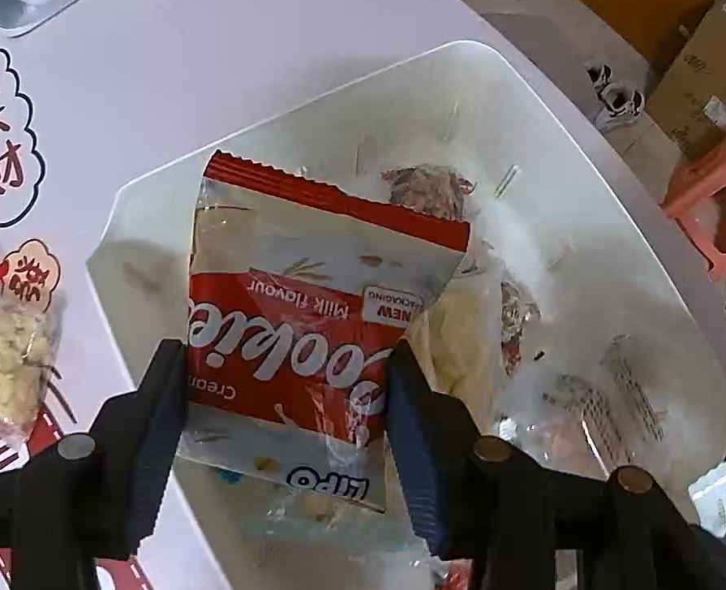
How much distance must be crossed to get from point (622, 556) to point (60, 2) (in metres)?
0.52

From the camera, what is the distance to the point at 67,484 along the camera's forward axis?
0.06 meters

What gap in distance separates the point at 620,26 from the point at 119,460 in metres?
1.84

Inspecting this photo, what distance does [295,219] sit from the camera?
11.4cm

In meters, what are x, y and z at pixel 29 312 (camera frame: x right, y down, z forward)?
(-0.198, 0.016, 0.252)

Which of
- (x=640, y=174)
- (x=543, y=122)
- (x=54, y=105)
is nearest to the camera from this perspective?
(x=543, y=122)

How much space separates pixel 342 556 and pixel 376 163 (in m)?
0.24

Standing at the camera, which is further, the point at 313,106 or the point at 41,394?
the point at 41,394

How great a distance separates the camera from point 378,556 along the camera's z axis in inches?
9.81

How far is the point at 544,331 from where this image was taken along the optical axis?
292mm

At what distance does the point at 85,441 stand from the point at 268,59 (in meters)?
0.34

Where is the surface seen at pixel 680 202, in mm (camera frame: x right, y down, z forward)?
(865, -207, 1126)

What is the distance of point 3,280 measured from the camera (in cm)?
27.4

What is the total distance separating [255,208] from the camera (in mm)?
114

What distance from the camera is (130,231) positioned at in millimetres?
235

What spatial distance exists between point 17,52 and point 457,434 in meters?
0.47

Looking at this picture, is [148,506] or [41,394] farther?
[41,394]

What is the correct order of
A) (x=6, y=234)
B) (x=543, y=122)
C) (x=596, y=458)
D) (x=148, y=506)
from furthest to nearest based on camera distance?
(x=6, y=234) → (x=543, y=122) → (x=596, y=458) → (x=148, y=506)

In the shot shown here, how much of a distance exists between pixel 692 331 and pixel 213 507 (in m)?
0.24

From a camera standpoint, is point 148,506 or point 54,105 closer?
point 148,506

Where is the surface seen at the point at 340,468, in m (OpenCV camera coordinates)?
(-0.004, 0.041, 0.114)

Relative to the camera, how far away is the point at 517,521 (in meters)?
0.07

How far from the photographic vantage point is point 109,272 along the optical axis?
21.8cm
